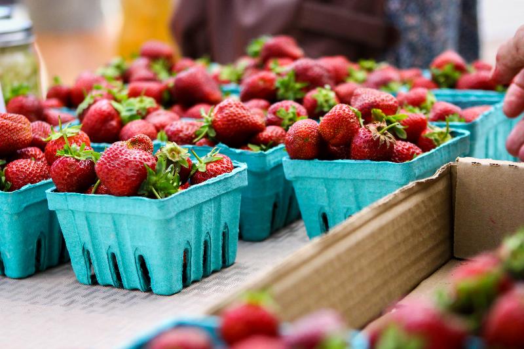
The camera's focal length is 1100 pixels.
Question: Please work out how wide the strawberry near [124, 167] is. Answer in meters.
Answer: 0.036 m.

Question: Determine the length of the teal cardboard basket near [152, 234]. Answer in meters.
Answer: 0.128 m.

Question: Determine the distance from the teal cardboard basket near [152, 234] to the strawberry near [124, 167]. Answer in meters.
Answer: 0.054 m.

